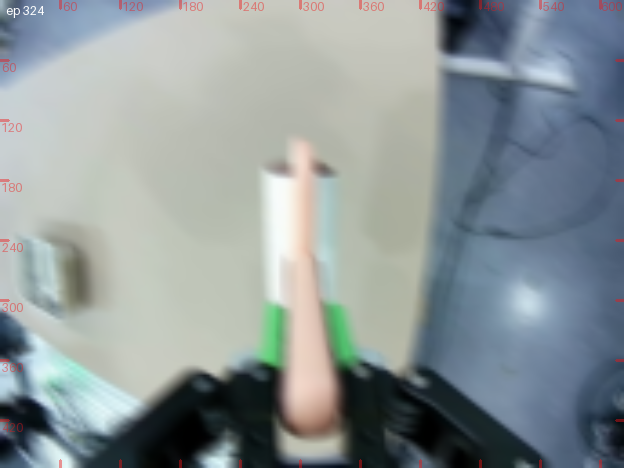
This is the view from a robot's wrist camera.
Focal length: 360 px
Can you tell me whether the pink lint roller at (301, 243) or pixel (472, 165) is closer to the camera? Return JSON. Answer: {"answer": "pink lint roller at (301, 243)"}
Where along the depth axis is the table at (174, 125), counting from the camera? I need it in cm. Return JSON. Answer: {"answer_cm": 41.4}
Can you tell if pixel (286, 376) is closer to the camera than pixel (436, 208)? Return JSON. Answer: {"answer": true}
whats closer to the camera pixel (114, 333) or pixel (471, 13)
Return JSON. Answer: {"answer": "pixel (114, 333)"}
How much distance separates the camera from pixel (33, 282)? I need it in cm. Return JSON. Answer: {"answer_cm": 54.5}
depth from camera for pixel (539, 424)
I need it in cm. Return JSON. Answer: {"answer_cm": 102.2}
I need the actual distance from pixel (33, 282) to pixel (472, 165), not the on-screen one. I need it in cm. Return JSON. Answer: {"answer_cm": 120.6}
